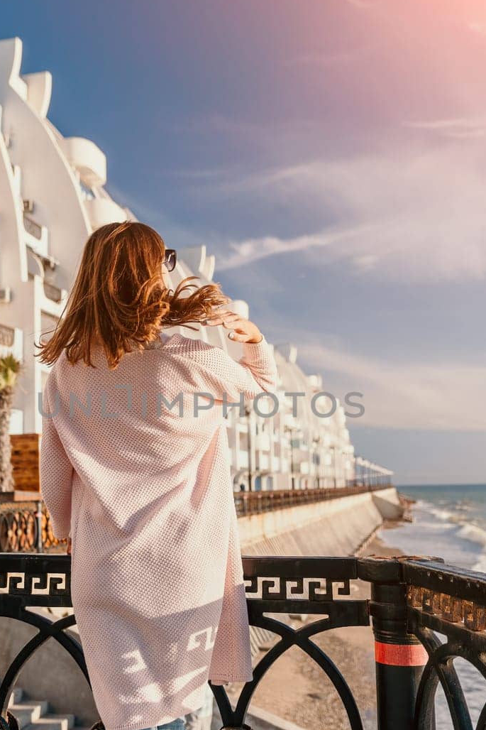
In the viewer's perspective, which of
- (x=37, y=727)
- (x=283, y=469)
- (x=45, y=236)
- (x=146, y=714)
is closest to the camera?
(x=146, y=714)

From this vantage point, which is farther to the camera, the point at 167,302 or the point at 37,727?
the point at 37,727

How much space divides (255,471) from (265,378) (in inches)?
1924

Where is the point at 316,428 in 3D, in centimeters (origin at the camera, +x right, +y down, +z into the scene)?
(764, 674, 7949)

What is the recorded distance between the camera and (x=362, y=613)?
2.42m

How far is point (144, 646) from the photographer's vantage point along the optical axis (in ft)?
6.26

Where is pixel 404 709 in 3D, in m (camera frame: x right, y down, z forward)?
(0.48, 1.03, 2.24)

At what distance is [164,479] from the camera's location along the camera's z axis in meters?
2.01

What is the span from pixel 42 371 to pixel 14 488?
9.45m

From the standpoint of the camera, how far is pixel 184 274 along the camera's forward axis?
44556 mm

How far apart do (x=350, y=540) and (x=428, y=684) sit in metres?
43.4

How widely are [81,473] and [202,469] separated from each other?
13.2 inches

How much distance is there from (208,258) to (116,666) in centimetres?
5159

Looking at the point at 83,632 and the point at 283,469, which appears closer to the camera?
the point at 83,632

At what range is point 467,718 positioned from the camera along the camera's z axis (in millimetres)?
2000

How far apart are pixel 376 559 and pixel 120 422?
3.02 ft

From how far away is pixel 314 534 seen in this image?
117ft

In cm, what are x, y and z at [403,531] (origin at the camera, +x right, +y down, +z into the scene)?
(1350, 1411, 6384)

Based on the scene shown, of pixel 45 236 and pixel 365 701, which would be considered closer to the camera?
pixel 365 701

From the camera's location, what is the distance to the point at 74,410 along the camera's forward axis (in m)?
2.09

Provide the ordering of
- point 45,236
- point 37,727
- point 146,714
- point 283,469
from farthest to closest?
point 283,469, point 45,236, point 37,727, point 146,714

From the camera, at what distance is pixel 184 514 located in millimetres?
1993

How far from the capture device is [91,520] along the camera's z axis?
2.01m
